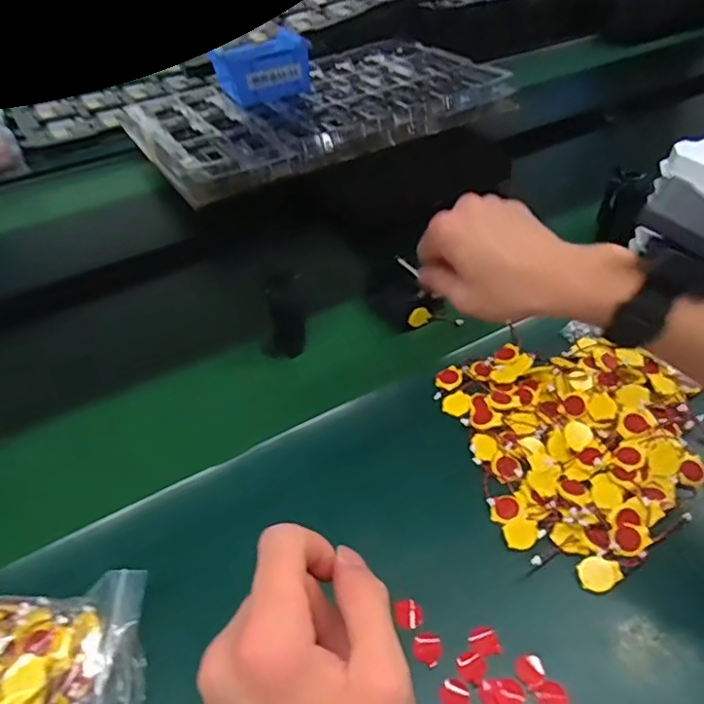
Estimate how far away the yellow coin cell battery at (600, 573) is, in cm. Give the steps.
Endpoints: (576, 575), (624, 575)
Physical span ≈ 2.9 cm
Apparent span = 624 - 576 = 48 px
Focal length ≈ 570 px
Distance = focal length * physical span / apparent span = 570 * 2.9 / 48 = 34.4 cm
